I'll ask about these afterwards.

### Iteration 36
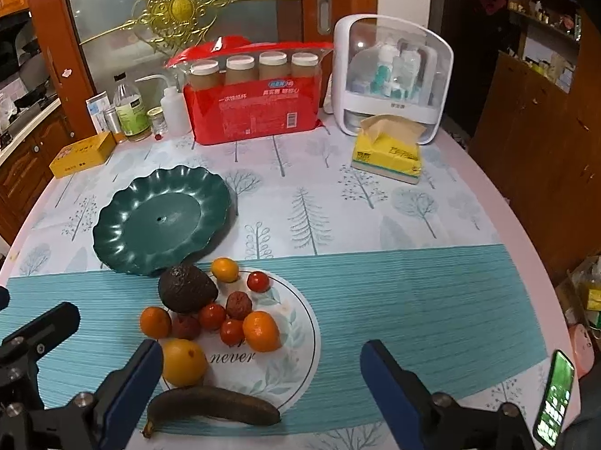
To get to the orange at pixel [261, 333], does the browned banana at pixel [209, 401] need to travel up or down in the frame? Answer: up
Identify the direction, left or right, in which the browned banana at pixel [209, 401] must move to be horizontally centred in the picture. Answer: right

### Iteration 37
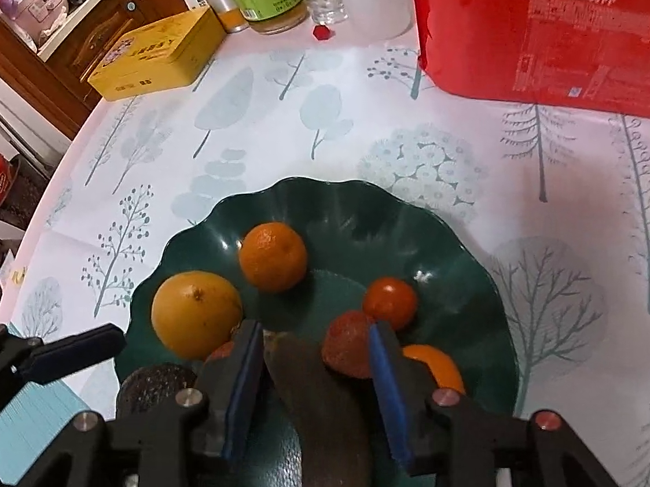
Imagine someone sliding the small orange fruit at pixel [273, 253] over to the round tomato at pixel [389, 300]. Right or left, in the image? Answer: right
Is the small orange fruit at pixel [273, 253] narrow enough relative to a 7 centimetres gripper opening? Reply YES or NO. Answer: YES
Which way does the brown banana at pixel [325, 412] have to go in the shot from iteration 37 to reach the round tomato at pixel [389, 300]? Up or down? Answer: up
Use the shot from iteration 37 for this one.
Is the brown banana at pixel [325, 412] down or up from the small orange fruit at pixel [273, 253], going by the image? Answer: down
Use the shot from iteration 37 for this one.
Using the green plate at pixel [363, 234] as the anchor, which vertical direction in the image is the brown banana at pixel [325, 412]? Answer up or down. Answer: down
